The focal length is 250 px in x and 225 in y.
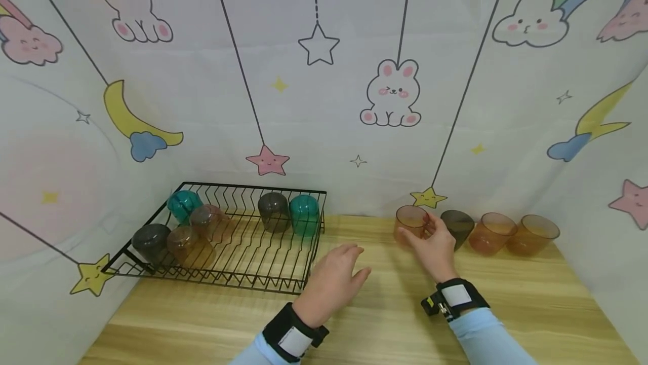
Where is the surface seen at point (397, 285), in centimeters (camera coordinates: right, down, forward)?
(15.4, 25.6, 55.5)

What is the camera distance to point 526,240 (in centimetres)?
61.6

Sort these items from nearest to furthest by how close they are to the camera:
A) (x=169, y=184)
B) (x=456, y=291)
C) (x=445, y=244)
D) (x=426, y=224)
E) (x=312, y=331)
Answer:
1. (x=312, y=331)
2. (x=456, y=291)
3. (x=445, y=244)
4. (x=426, y=224)
5. (x=169, y=184)

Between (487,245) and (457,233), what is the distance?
9.2 centimetres

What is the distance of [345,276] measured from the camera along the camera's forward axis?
39.4 cm

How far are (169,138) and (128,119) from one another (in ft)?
0.28

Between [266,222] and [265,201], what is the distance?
6.2cm

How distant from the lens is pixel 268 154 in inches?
23.33

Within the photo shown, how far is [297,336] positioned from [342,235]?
0.34 meters

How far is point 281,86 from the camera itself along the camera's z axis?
1.561 feet

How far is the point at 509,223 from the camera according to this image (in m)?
0.61

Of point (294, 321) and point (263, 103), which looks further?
point (263, 103)

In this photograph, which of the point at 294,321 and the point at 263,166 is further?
the point at 263,166

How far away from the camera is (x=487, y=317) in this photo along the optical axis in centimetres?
38.8

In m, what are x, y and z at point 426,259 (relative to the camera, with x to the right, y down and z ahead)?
(0.189, 0.165, 0.477)

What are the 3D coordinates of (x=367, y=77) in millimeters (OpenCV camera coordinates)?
(71, -211, 452)

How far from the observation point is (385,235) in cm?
66.1

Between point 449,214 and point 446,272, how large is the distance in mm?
183

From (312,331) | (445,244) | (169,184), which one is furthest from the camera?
(169,184)

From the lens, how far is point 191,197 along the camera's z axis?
649mm

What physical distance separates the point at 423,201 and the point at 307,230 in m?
0.31

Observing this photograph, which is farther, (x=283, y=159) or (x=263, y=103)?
(x=283, y=159)

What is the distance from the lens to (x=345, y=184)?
648 mm
